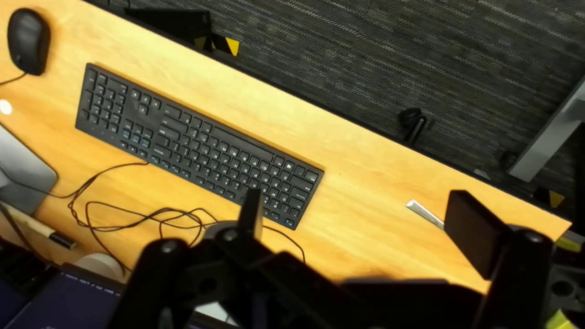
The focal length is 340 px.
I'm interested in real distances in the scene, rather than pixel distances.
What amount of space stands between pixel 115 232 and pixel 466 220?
2.568ft

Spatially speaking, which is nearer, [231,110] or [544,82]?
[231,110]

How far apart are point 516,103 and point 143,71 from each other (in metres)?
1.207

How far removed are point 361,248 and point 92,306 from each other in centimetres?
46.7

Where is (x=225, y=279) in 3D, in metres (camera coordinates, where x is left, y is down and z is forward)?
(0.023, 0.039, 0.113)

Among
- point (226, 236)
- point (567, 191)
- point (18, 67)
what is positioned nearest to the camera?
point (226, 236)

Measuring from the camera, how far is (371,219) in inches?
23.07

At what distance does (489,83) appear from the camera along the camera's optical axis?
117.7 cm

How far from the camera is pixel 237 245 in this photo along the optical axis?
10.8 cm

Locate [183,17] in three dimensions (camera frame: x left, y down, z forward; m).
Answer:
(0.361, -0.488, 1.109)

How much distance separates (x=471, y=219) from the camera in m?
0.137

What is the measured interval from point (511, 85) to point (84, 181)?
1.320 metres

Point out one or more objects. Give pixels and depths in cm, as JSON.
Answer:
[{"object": "metal spoon", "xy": [426, 214], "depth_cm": 56.1}, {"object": "wooden bench", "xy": [374, 192], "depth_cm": 56.5}, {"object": "black keyboard", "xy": [198, 149], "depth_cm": 60.2}]

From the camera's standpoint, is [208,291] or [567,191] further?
[567,191]

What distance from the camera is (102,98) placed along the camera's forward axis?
609 mm

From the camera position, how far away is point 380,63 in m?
1.239

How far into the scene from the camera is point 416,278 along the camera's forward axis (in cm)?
61.3

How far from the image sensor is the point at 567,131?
1.086 metres
